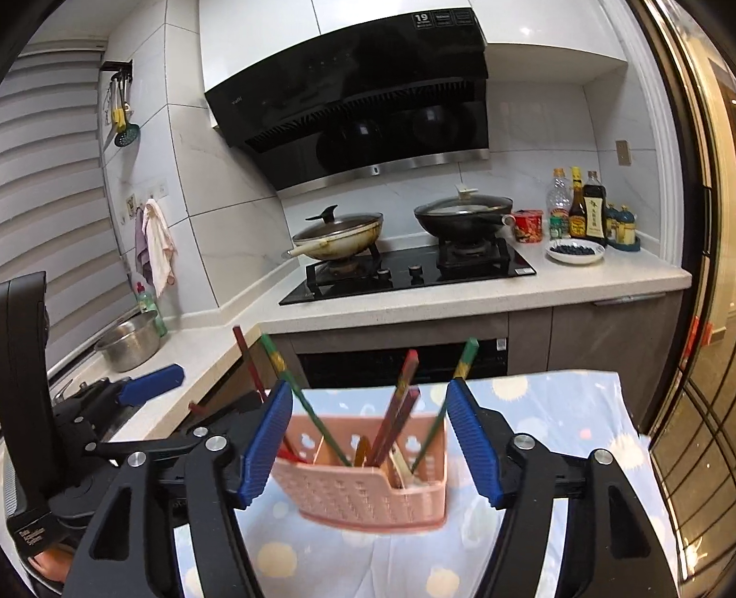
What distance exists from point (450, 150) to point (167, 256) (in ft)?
3.446

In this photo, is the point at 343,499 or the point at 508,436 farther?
the point at 343,499

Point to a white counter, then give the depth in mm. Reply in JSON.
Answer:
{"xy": [462, 302], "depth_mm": 650}

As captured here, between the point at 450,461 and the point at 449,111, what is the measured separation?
101.2cm

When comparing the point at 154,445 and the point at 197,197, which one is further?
the point at 197,197

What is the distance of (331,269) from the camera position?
1.012m

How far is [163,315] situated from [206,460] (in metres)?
1.121

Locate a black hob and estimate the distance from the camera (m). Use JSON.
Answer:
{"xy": [410, 273], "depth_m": 0.815}

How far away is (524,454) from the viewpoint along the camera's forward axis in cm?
6.9

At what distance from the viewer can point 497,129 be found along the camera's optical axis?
0.944m

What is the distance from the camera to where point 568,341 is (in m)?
0.634

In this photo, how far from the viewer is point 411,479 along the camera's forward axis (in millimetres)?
273

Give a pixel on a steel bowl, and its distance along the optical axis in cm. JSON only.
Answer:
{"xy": [129, 344], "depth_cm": 67.0}

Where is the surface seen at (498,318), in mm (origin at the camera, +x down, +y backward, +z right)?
(44, -657, 315)

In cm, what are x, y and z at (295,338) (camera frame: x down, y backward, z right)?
(11.2, -80.9, -20.7)

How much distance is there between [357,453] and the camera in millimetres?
275

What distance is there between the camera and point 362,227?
2.936 ft

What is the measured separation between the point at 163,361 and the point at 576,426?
974 millimetres

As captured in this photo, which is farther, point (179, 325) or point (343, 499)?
point (179, 325)

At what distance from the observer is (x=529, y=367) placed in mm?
693
